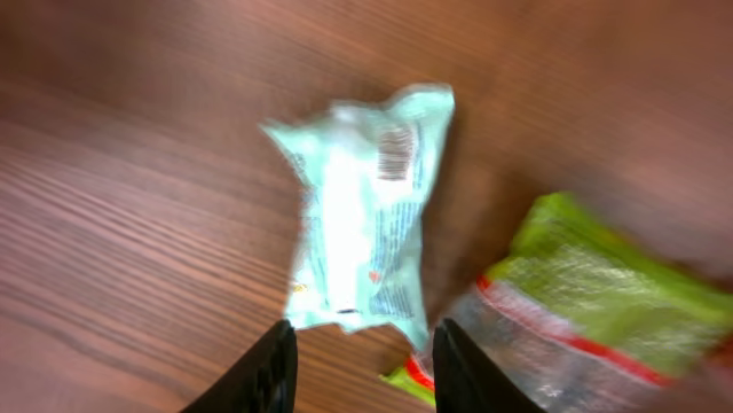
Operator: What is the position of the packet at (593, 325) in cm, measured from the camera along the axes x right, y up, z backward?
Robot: (12.1, -6.3, -19.7)
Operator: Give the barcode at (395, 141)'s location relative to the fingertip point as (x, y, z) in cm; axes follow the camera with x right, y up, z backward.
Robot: (1.3, 6.1, -6.1)
